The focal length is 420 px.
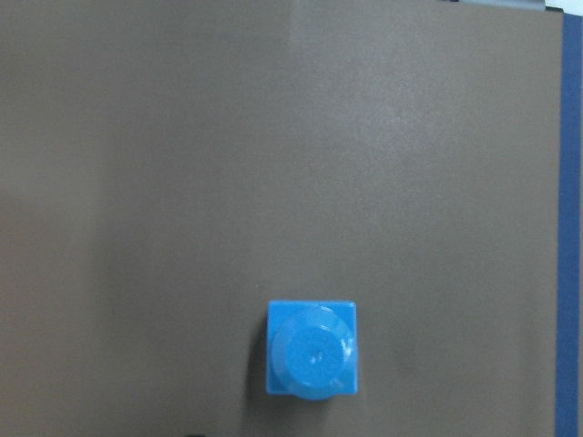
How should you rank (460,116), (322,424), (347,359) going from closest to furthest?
(347,359) < (322,424) < (460,116)

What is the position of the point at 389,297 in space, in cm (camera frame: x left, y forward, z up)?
(-4.3, 18.8, -3.6)

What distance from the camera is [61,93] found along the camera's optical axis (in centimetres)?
20.5

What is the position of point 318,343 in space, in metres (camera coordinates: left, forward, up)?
(-0.008, 0.132, -0.040)

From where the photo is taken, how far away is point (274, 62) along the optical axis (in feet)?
0.684

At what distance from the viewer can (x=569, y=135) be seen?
0.663ft

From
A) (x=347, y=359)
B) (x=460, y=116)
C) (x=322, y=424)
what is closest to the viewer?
(x=347, y=359)

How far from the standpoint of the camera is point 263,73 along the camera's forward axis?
0.207 m

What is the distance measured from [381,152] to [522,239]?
76 millimetres

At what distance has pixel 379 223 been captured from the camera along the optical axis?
0.637ft

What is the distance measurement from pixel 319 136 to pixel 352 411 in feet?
0.408

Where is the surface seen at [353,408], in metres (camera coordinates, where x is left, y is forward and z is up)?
(-0.026, 0.179, -0.081)

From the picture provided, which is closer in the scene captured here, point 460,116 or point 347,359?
point 347,359

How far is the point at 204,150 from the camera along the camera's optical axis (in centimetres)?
20.0

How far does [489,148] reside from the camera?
0.201 metres

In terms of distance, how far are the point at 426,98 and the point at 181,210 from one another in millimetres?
129

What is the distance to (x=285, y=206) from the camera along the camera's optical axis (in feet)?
0.641

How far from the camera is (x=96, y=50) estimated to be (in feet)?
0.686

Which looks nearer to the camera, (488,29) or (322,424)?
(322,424)

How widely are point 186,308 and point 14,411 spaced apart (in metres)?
0.084

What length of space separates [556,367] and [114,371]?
192 mm

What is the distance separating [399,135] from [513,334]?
0.339 feet

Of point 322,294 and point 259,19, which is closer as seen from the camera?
point 322,294
